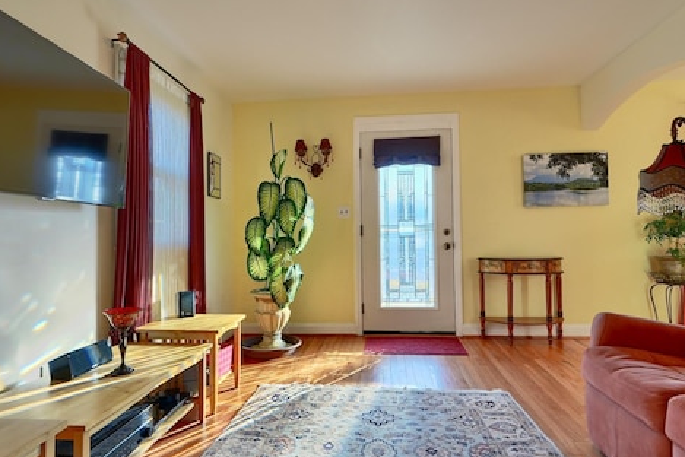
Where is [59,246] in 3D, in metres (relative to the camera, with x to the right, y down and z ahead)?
(-1.30, 0.08, 1.85)

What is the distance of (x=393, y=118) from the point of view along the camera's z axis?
4135mm

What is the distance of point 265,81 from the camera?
368cm

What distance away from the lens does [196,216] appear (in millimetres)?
3134

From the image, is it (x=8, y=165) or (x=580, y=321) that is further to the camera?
(x=580, y=321)

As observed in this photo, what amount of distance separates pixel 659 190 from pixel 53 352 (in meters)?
3.17

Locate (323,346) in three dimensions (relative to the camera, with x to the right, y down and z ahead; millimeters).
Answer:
(-174, 1070, 3679)

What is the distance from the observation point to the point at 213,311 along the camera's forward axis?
362cm

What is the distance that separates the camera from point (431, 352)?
3482 mm

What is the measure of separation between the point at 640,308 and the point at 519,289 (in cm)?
110

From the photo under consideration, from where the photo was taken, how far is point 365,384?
2716 millimetres

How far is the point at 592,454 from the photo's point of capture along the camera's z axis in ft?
6.07

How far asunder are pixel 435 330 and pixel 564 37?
272 centimetres

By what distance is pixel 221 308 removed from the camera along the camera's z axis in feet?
12.5

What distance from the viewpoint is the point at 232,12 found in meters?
2.53

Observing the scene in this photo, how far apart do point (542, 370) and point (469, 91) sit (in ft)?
8.63

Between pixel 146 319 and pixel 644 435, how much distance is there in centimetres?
244

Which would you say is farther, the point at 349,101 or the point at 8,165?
the point at 349,101

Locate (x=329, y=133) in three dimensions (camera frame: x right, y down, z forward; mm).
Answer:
(-139, -977, 4194)

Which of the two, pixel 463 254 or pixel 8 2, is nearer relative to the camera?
pixel 8 2

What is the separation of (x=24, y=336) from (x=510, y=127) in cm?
406

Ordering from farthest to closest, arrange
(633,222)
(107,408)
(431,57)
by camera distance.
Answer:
1. (633,222)
2. (431,57)
3. (107,408)

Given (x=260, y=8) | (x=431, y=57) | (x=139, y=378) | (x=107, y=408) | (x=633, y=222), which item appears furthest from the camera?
(x=633, y=222)
